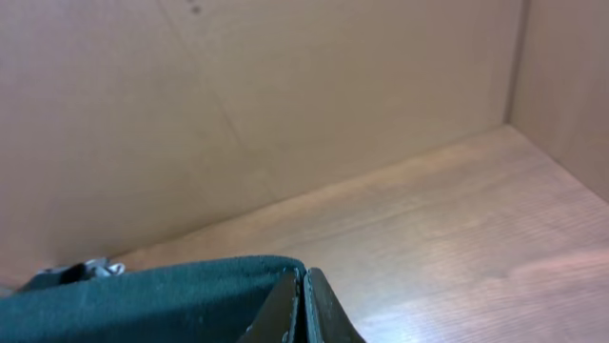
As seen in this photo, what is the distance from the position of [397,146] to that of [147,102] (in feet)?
1.997

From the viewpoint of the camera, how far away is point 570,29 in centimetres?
56.0

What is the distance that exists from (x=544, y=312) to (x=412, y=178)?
38.3 cm

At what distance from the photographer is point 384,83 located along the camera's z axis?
0.690 meters

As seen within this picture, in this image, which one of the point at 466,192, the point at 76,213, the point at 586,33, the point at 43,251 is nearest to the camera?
the point at 586,33

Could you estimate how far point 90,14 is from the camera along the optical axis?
493mm

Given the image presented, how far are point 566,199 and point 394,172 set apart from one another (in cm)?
36.9

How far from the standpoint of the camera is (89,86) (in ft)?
1.864

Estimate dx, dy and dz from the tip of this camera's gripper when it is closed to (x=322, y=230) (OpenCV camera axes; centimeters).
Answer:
(5.2, 11.7, 68.7)

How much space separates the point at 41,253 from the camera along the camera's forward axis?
862 mm

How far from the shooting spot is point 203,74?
1.969 feet

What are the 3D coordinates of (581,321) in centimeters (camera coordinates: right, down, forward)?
(45.7, 24.7, 50.0)

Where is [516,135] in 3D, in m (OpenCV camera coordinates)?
(0.564, -0.090, 0.804)

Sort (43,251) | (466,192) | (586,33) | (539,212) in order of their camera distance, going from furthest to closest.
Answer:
(43,251) → (466,192) → (539,212) → (586,33)

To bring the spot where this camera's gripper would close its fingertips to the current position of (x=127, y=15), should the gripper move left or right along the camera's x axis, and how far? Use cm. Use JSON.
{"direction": "left", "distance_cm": 28.7}

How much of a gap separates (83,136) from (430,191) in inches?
31.23

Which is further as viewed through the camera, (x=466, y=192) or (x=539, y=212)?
(x=466, y=192)

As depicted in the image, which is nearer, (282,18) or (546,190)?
(282,18)

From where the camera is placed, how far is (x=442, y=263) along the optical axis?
633 millimetres

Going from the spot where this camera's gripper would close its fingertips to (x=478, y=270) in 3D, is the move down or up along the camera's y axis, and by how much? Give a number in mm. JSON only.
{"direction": "down", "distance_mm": 161}

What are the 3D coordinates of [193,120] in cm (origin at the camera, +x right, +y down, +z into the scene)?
(-23.3, -10.7, 66.5)

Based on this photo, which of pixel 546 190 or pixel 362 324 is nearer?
pixel 362 324

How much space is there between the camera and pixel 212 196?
2.739 ft

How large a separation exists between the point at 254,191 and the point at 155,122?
31.4 centimetres

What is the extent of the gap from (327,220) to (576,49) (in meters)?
0.610

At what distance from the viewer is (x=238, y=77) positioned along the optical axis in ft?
2.031

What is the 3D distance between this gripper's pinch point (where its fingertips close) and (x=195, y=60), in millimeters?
576
